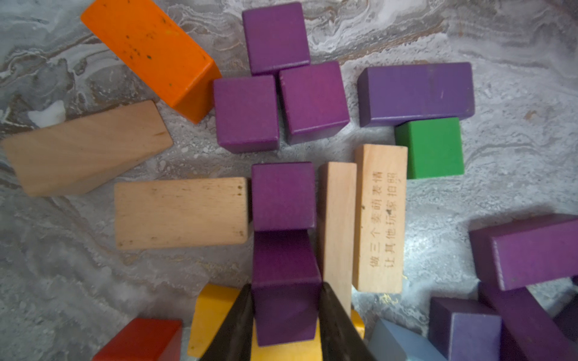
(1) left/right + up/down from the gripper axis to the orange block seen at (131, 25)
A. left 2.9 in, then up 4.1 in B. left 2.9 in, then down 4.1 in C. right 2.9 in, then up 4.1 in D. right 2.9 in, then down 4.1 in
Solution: A.
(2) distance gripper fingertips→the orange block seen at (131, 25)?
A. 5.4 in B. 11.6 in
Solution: A.
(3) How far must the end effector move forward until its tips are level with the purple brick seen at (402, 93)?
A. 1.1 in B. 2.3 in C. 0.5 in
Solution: B.
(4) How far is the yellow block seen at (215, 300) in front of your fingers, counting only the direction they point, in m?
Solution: 0.005 m.
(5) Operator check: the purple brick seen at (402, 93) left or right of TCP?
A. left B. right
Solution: B.
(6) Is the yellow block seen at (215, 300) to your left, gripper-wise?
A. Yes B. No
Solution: A.
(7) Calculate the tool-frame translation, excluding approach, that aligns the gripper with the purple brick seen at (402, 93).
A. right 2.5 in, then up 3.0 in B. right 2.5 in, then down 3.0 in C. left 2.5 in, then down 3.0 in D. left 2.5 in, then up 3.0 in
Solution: A.
